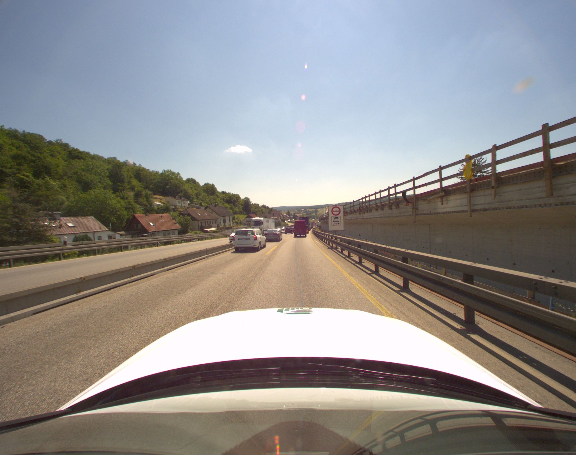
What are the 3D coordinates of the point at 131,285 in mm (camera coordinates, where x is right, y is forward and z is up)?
(-4523, 6060, -1639)

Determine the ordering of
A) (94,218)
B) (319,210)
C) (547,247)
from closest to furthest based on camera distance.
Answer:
1. (547,247)
2. (319,210)
3. (94,218)

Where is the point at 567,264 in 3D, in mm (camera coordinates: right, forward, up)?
(8527, 6671, -1159)

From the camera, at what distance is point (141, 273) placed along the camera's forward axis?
6794mm

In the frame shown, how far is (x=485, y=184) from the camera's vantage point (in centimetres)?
824

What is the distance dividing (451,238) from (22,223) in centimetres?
4518

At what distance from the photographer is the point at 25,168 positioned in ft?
194

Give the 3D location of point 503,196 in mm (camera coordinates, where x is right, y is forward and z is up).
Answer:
(7405, 7550, 1022)

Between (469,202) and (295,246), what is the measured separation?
11.2 metres

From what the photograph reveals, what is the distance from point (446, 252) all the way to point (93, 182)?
296 ft

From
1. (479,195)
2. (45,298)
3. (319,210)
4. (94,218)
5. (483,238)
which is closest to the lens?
(45,298)

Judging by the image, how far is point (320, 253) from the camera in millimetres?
13044

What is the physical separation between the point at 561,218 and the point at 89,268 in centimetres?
1677

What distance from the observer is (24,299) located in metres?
3.90

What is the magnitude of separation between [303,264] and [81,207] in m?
65.4

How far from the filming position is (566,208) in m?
5.91

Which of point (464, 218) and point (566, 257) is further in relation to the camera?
point (464, 218)

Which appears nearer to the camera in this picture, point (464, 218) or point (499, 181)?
point (499, 181)

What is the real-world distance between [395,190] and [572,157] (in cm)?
946

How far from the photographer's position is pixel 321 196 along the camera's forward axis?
1693 centimetres

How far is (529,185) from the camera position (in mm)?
6702

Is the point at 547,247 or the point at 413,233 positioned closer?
the point at 547,247

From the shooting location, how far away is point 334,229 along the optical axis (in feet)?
56.2
